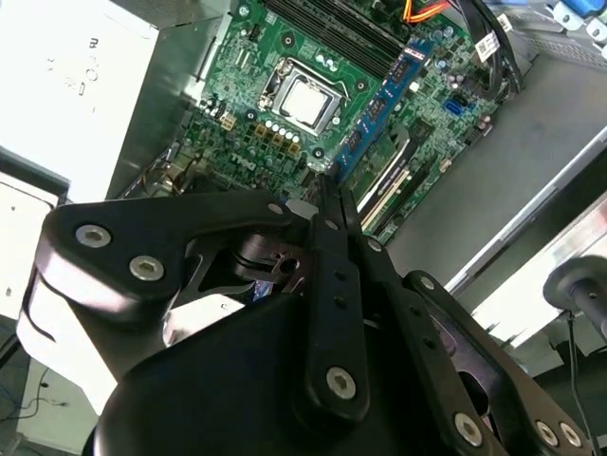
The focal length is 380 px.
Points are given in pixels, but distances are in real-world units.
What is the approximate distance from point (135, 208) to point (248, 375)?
0.047m

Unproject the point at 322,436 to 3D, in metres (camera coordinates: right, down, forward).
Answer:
(0.003, 0.035, 0.062)

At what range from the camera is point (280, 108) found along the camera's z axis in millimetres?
348

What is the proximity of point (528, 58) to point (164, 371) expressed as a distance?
394 millimetres

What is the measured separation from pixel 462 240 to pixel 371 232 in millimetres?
133

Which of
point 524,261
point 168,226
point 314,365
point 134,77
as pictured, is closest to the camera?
point 314,365

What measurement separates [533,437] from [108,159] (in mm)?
246

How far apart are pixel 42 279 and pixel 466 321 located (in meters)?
0.109

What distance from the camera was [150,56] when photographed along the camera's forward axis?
0.661 ft

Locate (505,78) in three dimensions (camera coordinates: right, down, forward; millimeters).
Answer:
(156, -113, 287)

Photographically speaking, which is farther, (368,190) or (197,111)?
(197,111)

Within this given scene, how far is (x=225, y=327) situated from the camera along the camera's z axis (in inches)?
2.94

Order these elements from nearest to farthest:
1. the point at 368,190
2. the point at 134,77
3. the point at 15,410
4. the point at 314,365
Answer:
the point at 314,365 → the point at 134,77 → the point at 368,190 → the point at 15,410

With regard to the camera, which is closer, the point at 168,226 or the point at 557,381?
the point at 168,226

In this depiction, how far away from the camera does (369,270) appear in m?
0.115

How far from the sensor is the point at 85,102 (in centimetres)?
21.6

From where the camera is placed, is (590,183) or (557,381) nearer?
(590,183)

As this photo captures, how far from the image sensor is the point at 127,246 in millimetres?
76

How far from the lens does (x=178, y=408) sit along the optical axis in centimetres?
5.7

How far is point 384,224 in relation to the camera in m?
0.406

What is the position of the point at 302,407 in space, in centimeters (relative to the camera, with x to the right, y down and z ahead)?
(0.0, 3.1, 6.3)

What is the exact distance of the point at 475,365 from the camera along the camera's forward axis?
0.335 ft

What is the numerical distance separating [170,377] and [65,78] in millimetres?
215
